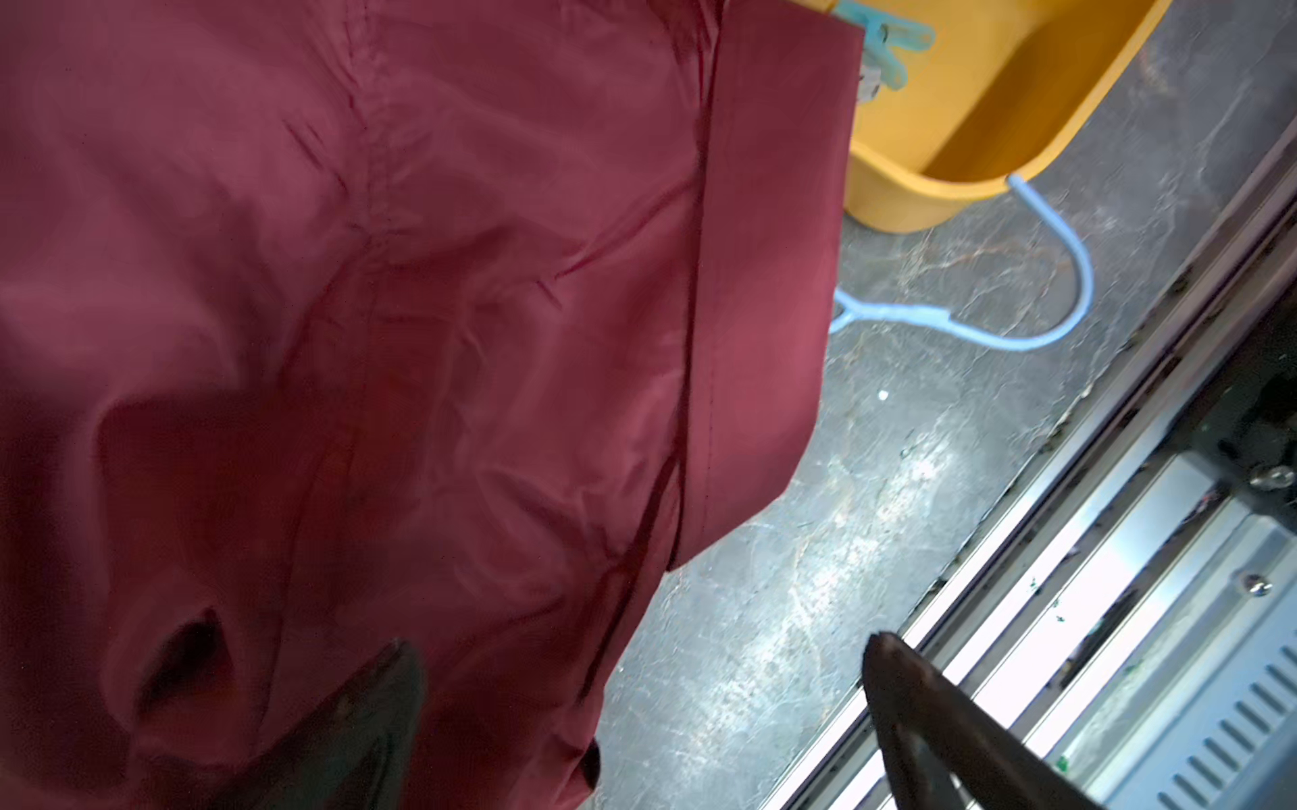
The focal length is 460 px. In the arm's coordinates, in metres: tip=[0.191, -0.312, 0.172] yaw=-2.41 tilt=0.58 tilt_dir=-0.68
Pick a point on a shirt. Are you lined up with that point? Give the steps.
Shirt: pixel (420, 280)
Where the gripper would land: (657, 603)
Offset right in the picture ~ -0.072 m
Offset up in the picture ~ 0.090 m
Picture right, in the arm's axes = (cos(yaw), sin(yaw)) = (cos(-2.41), sin(-2.41)) = (-0.744, -0.668)
Picture up, in the arm's axes = (-sin(yaw), cos(yaw)) = (0.668, -0.744)
Move = offset right * picture right + offset up * picture up = -0.072 * (-0.744, -0.668) + 0.090 * (0.668, -0.744) = (0.114, -0.019) m
Target = tip + move = (0.191, -0.312) + (0.114, -0.019) = (0.305, -0.331) m
Length of the move = sqrt(0.114**2 + (-0.019)**2) = 0.116 m
Lined up (within 0.02 m)? 0.116 >= 0.02, so no
